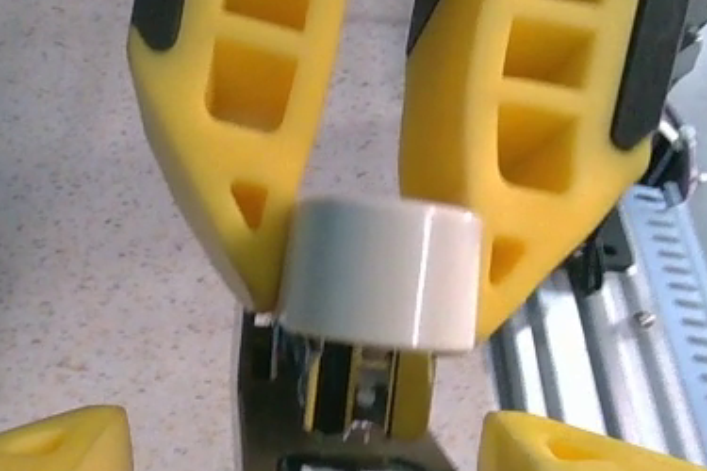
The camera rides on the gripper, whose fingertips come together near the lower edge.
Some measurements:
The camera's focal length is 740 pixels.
Tell me the distance between the camera and the metal channel at (630, 362).
(A) 14.9 in (B) 21.1 in (C) 29.9 in
A
quick check: the metal channel at (630, 362) left or right of the tool tip
(A) left (B) right
B
